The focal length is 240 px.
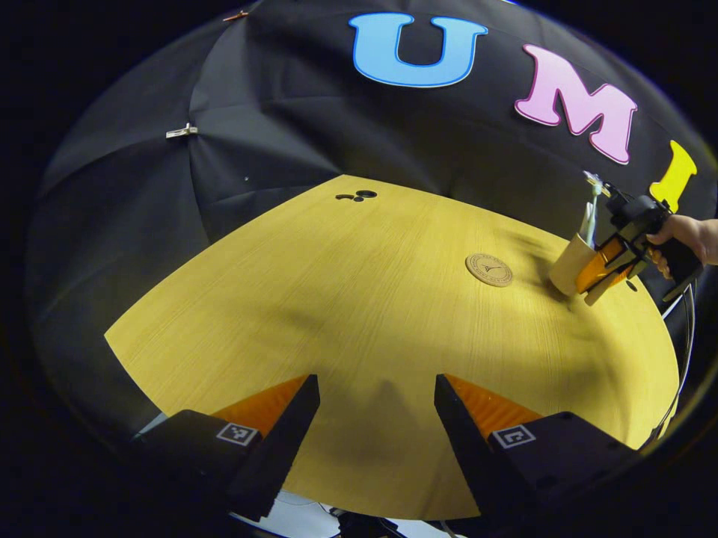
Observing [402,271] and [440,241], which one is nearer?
[402,271]

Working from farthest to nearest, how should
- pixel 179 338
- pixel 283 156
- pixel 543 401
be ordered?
pixel 283 156 → pixel 179 338 → pixel 543 401

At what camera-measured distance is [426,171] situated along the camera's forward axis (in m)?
0.596

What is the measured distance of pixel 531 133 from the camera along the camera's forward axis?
36.5 centimetres

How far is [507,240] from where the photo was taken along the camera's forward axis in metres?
0.464

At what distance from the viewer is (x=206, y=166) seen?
549mm

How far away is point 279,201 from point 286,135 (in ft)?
0.798

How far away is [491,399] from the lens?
0.097m

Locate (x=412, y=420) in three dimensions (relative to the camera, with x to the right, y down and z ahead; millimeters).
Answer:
(45, 155, 171)

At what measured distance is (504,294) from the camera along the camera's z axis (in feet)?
1.048

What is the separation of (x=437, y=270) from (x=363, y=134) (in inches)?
19.38

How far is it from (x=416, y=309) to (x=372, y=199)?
15.19 inches

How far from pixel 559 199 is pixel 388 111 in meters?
0.527

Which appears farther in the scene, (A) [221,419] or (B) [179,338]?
(B) [179,338]

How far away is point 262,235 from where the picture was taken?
0.406 metres

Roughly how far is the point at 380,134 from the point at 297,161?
0.880 feet

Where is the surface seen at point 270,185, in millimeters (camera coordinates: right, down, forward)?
(-283, -297, 678)

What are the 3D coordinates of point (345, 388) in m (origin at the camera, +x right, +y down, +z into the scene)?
(-0.015, 0.126, 0.199)

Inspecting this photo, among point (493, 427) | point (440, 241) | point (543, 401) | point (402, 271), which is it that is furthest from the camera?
point (440, 241)

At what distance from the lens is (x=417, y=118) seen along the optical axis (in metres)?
0.478

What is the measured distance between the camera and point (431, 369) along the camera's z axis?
21.8cm

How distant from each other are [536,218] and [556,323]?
16.50 inches

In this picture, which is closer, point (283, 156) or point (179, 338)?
point (179, 338)
